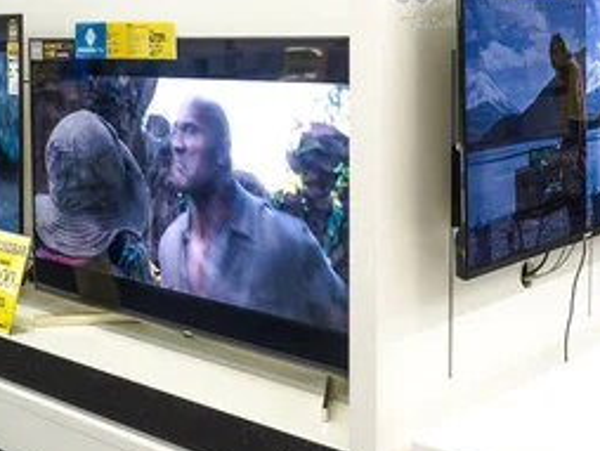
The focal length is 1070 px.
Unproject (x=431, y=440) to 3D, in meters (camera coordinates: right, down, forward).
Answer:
(0.26, 0.43, 2.26)

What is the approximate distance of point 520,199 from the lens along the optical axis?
241cm

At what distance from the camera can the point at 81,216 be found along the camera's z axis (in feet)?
10.0

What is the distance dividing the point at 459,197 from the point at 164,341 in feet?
3.76

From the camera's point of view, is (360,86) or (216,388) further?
(216,388)

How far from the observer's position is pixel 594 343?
10.1 ft

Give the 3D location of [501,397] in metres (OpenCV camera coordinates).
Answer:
(0.45, 0.38, 2.53)

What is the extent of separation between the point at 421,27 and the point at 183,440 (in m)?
1.15

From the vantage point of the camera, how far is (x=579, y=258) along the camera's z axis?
9.68 feet

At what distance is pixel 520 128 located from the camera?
2.37 metres

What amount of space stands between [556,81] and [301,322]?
80 centimetres

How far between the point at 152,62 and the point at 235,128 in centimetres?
34

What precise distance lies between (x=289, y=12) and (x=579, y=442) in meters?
1.14

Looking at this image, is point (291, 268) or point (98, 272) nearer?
point (291, 268)

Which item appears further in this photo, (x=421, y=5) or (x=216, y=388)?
(x=216, y=388)

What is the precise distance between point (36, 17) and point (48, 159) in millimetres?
470

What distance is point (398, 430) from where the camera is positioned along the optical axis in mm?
2340

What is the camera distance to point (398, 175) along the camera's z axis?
2.26m

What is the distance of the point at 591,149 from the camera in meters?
2.66

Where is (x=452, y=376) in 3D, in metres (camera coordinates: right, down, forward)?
(0.34, 0.34, 2.51)

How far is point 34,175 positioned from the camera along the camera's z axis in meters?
3.17
